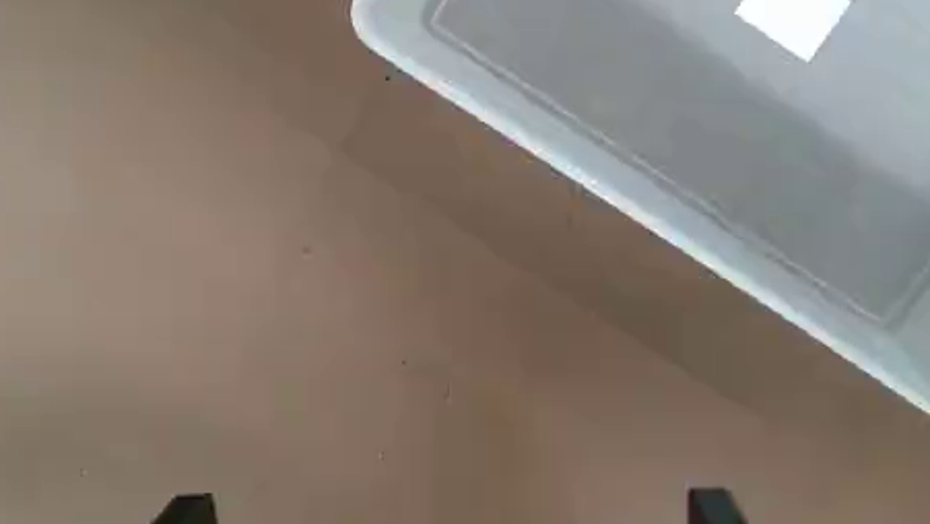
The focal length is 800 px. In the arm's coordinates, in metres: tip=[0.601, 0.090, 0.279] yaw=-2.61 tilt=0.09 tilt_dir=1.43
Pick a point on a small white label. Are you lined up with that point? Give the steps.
Small white label: pixel (786, 5)
Where the gripper would land: (518, 224)
Error right in the image ≈ 0.132 m
Error up in the image ≈ 0.110 m
Image right, in the arm's axes = (cos(yaw), sin(yaw)) = (cos(-2.61), sin(-2.61)) = (-0.862, -0.507)
Image up, in the arm's axes = (-sin(yaw), cos(yaw)) = (0.507, -0.862)
Move = error right × image right + error up × image up = 0.132 × (-0.862, -0.507) + 0.110 × (0.507, -0.862) = (-0.058, -0.162) m
Goal = tip + move = (0.601, 0.090) + (-0.058, -0.162) = (0.543, -0.072) m
Length of the move = √((-0.058)² + (-0.162)²) = 0.172 m
Lined up (within 0.02 m)? 0.172 ≥ 0.02, so no
